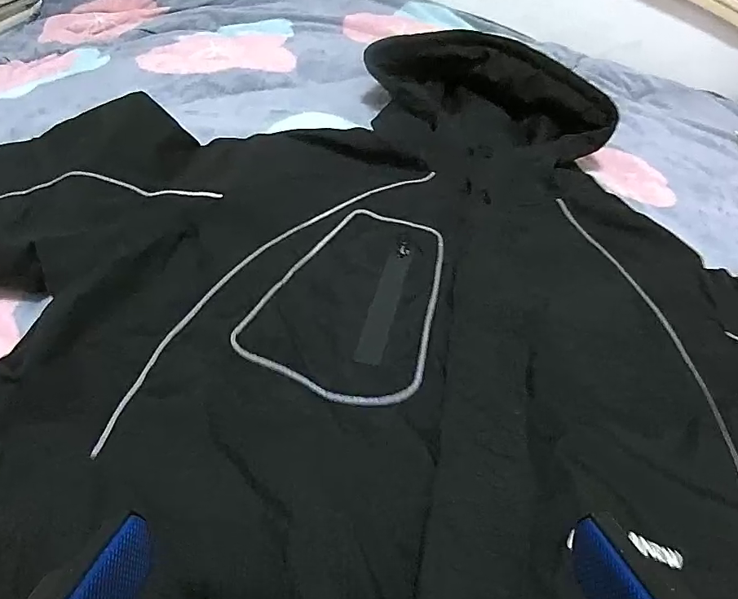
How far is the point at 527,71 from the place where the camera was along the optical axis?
0.518 meters

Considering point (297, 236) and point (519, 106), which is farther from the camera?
point (519, 106)

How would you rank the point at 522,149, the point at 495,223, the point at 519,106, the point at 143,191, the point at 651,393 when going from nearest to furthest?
the point at 651,393, the point at 143,191, the point at 495,223, the point at 522,149, the point at 519,106

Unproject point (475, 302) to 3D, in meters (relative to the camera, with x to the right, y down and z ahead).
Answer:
(0.070, 0.001, 0.326)

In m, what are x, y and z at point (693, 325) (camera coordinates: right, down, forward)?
(0.253, 0.012, 0.336)

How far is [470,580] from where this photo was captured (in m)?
0.188

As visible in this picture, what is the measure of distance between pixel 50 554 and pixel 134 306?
0.153m

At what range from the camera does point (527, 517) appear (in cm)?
21.5

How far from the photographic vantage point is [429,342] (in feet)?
0.972

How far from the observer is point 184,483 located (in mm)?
203

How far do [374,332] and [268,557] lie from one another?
0.490 feet

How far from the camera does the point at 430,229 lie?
0.376 m

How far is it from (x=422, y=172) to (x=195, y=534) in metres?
0.353

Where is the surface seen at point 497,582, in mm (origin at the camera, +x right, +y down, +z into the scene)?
(56, 121, 188)

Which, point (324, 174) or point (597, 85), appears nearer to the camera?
point (324, 174)

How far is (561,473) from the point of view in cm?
23.2

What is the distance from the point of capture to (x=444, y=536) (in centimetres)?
20.4

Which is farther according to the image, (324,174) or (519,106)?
(519,106)

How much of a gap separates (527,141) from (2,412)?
1.731 feet

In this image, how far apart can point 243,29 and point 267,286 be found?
64.2 cm

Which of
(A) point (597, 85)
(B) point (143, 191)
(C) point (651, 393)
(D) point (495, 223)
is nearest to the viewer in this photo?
(C) point (651, 393)

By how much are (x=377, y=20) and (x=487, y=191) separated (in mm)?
564

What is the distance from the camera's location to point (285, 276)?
32.0cm
